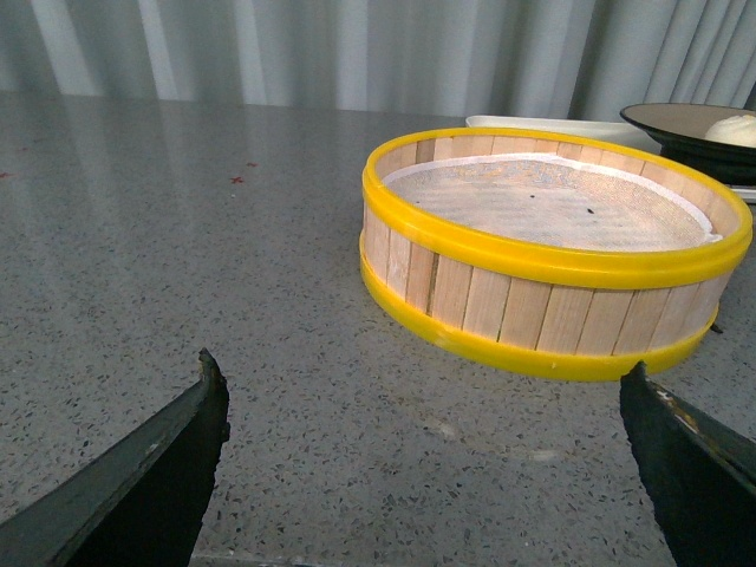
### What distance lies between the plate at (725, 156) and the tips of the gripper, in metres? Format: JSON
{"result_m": 0.438}

